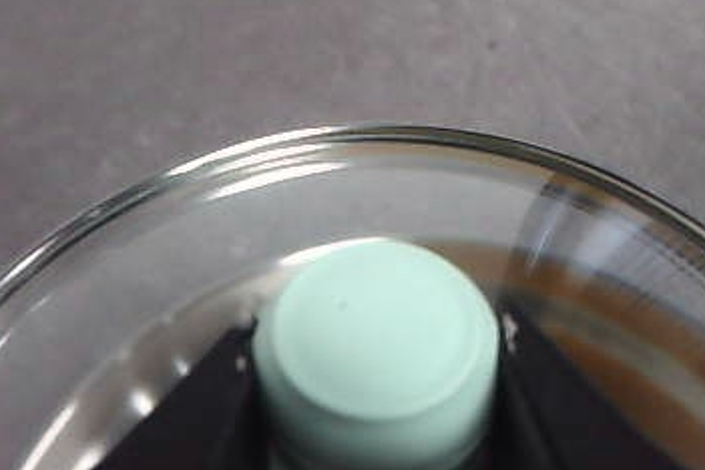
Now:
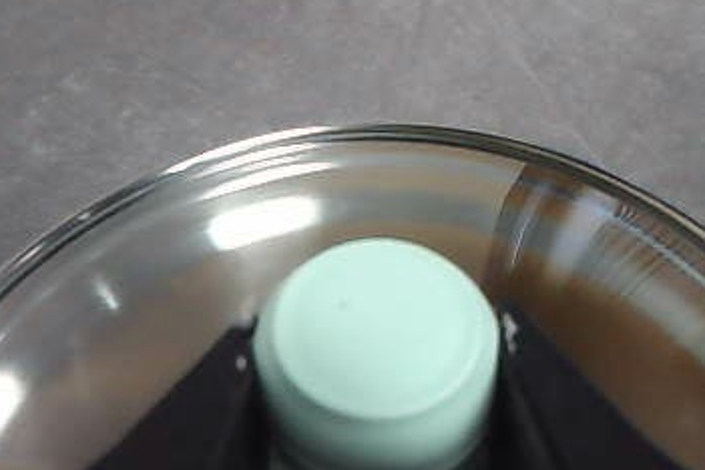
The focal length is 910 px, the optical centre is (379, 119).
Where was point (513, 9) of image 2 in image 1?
[562, 70]
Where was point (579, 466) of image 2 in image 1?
on the gripper
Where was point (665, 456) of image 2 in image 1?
on the gripper
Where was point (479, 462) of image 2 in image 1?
on the gripper
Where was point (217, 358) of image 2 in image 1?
on the gripper
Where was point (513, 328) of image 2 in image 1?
on the gripper
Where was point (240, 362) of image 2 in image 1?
on the gripper
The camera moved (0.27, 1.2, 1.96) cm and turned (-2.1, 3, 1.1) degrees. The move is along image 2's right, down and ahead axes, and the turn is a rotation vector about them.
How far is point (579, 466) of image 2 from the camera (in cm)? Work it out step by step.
In image 1: it moves with the camera, so can't triangulate
Depth by eye ≈ 8.1 cm
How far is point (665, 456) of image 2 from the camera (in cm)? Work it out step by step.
In image 1: it moves with the camera, so can't triangulate
Depth by eye ≈ 8.1 cm
